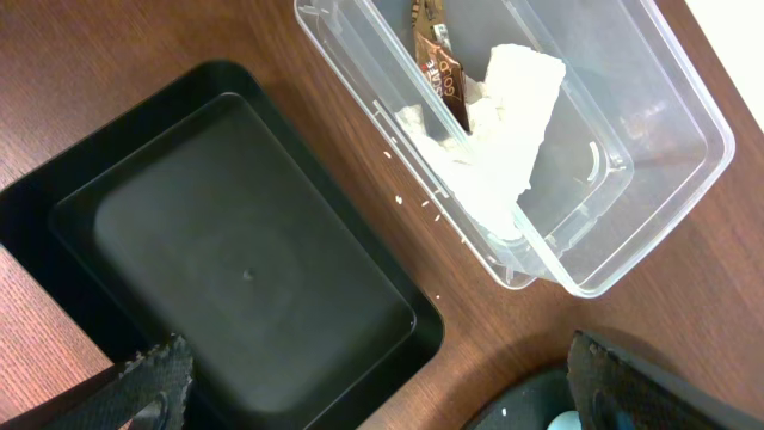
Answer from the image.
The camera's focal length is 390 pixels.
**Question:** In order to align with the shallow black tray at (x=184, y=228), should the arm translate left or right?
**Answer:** left

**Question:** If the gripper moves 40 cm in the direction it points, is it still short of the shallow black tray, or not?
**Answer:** Nope.

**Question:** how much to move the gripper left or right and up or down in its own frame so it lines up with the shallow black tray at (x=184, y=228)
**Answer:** 15.3 cm left / 6.7 cm down.

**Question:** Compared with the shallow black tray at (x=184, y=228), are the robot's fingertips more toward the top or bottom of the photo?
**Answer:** Bottom.

